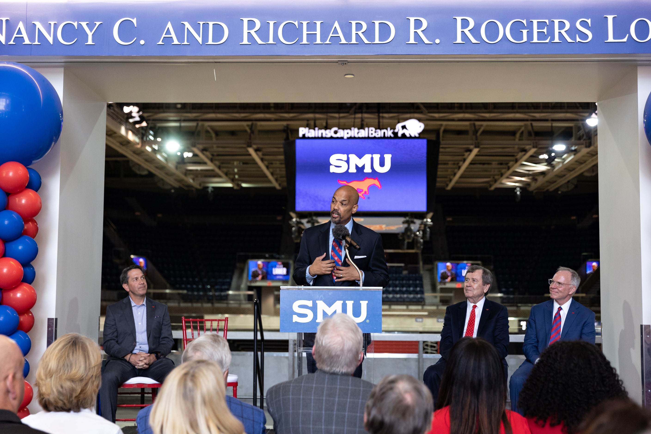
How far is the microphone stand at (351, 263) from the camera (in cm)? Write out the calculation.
Opposite edges: (342, 241), (363, 281)
Physical size parallel to the image plane ≈ 27.0 cm
Size in pixels = √((363 − 342)² + (281 − 241)²) = 45 px
Focal length ≈ 590 px
Distance from the camera = focal length × physical size ÷ size in pixels = 590 × 27.0 ÷ 45 = 354.0 cm
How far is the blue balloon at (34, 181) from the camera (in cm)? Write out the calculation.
Opposite edges: (34, 169), (33, 190)
Physical size parallel to the image plane ≈ 14.2 cm
Size in pixels = √((34 − 33)² + (190 − 169)²) = 21 px
Distance from the camera = focal length × physical size ÷ size in pixels = 590 × 14.2 ÷ 21 = 399.0 cm
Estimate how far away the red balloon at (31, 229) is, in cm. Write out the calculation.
Opposite edges: (31, 218), (31, 237)
Physical size parallel to the image plane ≈ 13.2 cm
Size in pixels = 237 − 218 = 19 px
Distance from the camera = focal length × physical size ÷ size in pixels = 590 × 13.2 ÷ 19 = 409.9 cm
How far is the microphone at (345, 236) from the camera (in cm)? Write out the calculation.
Opposite edges: (332, 232), (360, 247)
Physical size parallel to the image plane ≈ 18.9 cm
Size in pixels = √((360 − 332)² + (247 − 232)²) = 32 px
Distance from the camera = focal length × physical size ÷ size in pixels = 590 × 18.9 ÷ 32 = 348.5 cm
